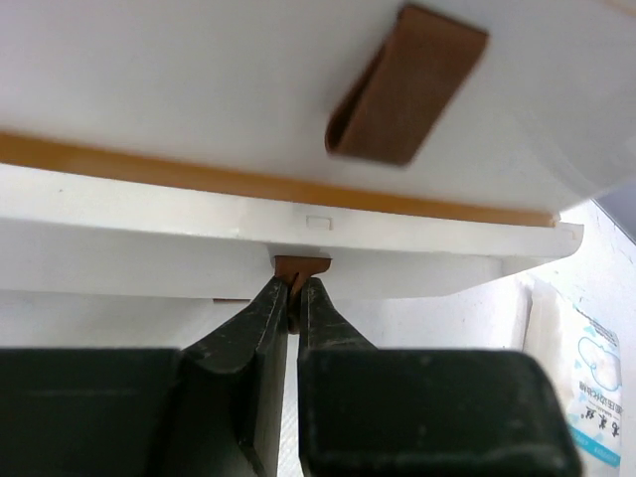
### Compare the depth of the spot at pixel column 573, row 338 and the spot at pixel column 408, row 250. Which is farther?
spot at pixel column 573, row 338

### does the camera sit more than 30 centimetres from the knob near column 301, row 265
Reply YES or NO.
NO

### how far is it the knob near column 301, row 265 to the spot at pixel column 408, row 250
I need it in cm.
3.6

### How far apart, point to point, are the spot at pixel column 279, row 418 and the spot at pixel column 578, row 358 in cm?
29.7

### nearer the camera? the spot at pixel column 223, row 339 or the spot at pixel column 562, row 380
spot at pixel column 223, row 339

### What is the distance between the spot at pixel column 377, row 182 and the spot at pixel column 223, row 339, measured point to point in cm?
6.7

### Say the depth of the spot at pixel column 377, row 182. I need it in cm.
12.2

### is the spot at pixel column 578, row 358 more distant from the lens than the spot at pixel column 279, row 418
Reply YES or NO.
YES

